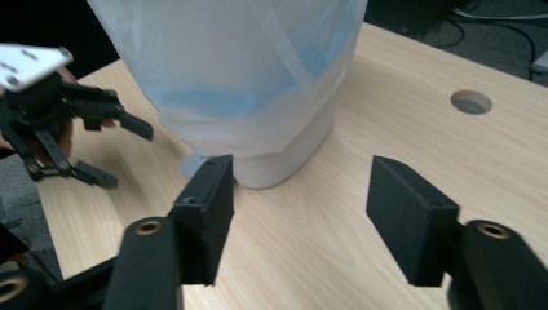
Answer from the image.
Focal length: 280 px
Input: I'd like the distance from the camera to the point at column 126, row 137.
Output: The scene depth at the point at column 126, row 137 is 0.430 m.
Input: From where the camera stands, is the point at column 195, row 70 or the point at column 300, row 266 closer?
Output: In the depth comparison of the point at column 195, row 70 and the point at column 300, row 266, the closer one is the point at column 195, row 70.
Input: How far away does the point at column 472, row 124 sit from the point where this was shot?
Output: In this image, the depth of the point at column 472, row 124 is roughly 0.353 m.
Input: Tell me how far into the scene the point at column 93, row 106 sits, measured from the camera.
Output: Along the camera's viewing axis, the point at column 93, row 106 is 0.312 m out.
